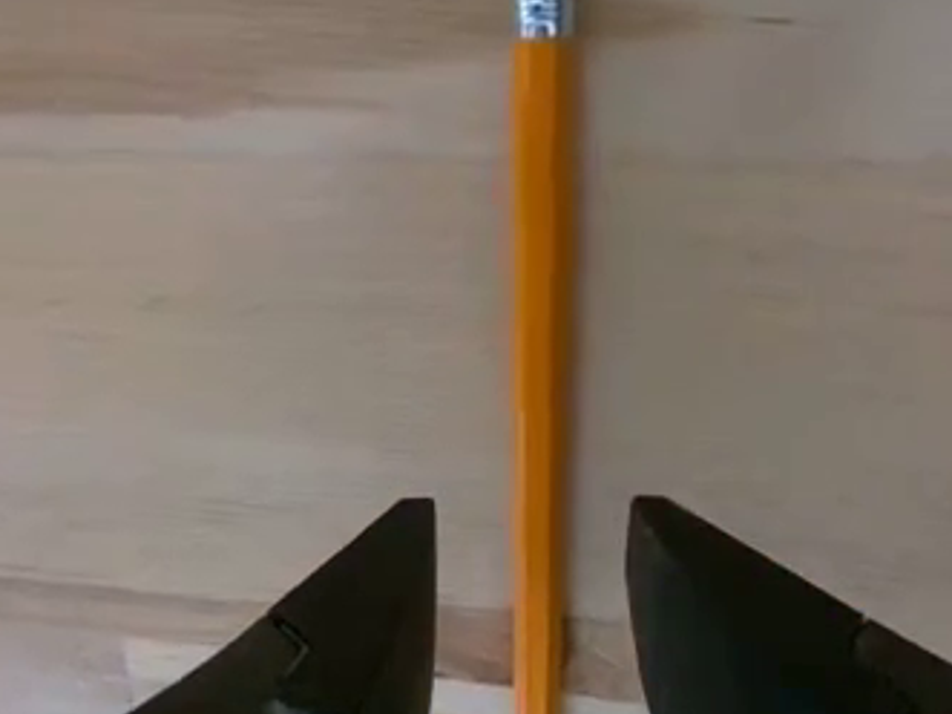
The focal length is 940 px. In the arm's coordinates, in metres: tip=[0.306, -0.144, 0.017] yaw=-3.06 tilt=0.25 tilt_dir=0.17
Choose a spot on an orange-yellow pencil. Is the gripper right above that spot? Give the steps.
Orange-yellow pencil: at (539, 292)
Where the gripper would land: (590, 429)
Offset right in the image ≈ -0.007 m
Offset up in the image ≈ 0.022 m
Image right, in the arm's axes = (cos(yaw), sin(yaw)) = (cos(-3.06), sin(-3.06)) = (-0.997, -0.082)
Image up, in the arm's axes = (-sin(yaw), cos(yaw)) = (0.082, -0.997)
Move = offset right × image right + offset up × image up = -0.007 × (-0.997, -0.082) + 0.022 × (0.082, -0.997) = (0.009, -0.021) m
Goal = tip + move = (0.306, -0.144) + (0.009, -0.021) = (0.315, -0.165) m
Length of the move = √(0.009² + (-0.021)²) = 0.023 m
Lined up (within 0.02 m)? 0.023 ≥ 0.02, so no
